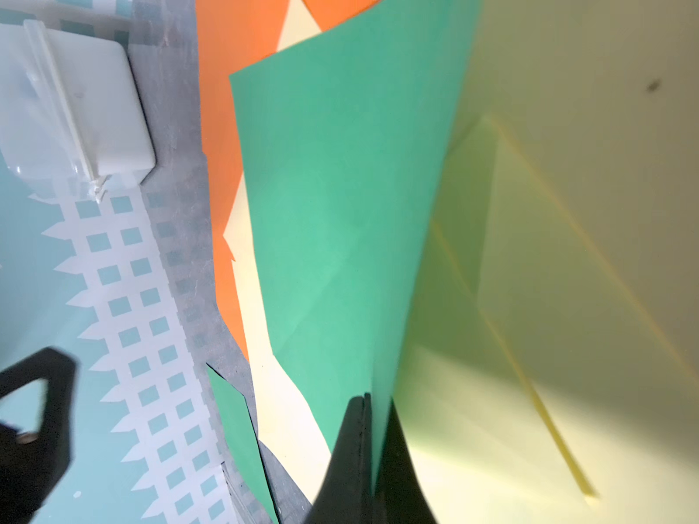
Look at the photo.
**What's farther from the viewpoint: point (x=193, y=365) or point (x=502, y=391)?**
My answer is point (x=193, y=365).

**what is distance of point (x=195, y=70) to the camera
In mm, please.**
Its depth is about 218 millimetres.

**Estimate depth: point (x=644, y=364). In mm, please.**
About 63 millimetres from the camera.

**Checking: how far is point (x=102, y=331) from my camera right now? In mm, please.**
590 millimetres, roughly.

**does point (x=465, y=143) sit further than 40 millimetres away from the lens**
Yep.

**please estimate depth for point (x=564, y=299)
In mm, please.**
Roughly 72 millimetres.

